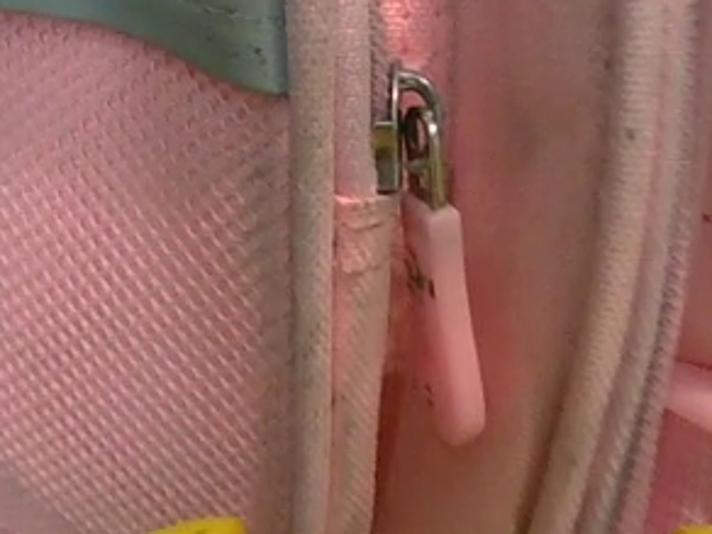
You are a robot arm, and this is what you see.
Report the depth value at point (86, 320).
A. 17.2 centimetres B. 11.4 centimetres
B

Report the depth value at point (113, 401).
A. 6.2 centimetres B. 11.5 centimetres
B

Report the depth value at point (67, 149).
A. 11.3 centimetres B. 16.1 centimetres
A

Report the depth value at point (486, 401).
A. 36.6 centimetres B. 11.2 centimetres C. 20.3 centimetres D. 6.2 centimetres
B

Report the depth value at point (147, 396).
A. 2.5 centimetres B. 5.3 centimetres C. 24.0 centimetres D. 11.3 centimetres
D

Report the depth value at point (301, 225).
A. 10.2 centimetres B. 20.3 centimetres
A

